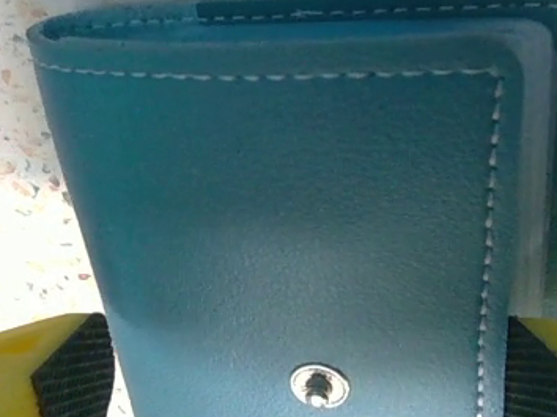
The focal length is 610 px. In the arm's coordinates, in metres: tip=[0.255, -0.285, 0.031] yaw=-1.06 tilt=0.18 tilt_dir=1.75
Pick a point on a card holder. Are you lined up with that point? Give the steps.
Card holder: at (295, 235)
Spot straight below the gripper: (302, 346)
Offset right in the image ≈ -0.001 m
Offset up in the image ≈ 0.022 m
Image right, in the arm's axes = (cos(yaw), sin(yaw)) = (cos(-1.06), sin(-1.06)) = (0.489, -0.872)
Image up, in the arm's axes = (-sin(yaw), cos(yaw)) = (0.872, 0.489)
Move = offset right × image right + offset up × image up = -0.001 × (0.489, -0.872) + 0.022 × (0.872, 0.489) = (0.019, 0.012) m
Target = tip + move = (0.255, -0.285) + (0.019, 0.012) = (0.274, -0.273) m
Length of the move = √(0.019² + 0.012²) = 0.022 m
Lined up (within 0.02 m)? 0.022 ≥ 0.02, so no
